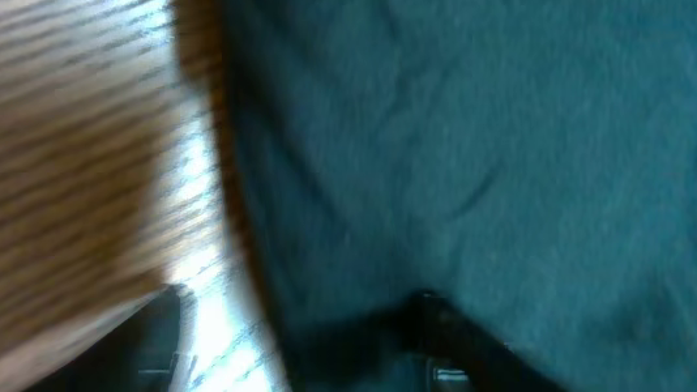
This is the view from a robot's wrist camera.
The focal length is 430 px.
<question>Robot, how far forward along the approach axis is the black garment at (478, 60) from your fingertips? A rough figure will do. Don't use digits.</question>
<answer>Four centimetres.</answer>
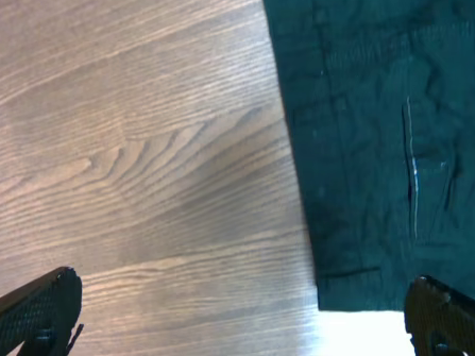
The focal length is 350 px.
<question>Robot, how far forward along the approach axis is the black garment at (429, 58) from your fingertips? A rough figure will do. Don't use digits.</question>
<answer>Twenty-three centimetres.</answer>
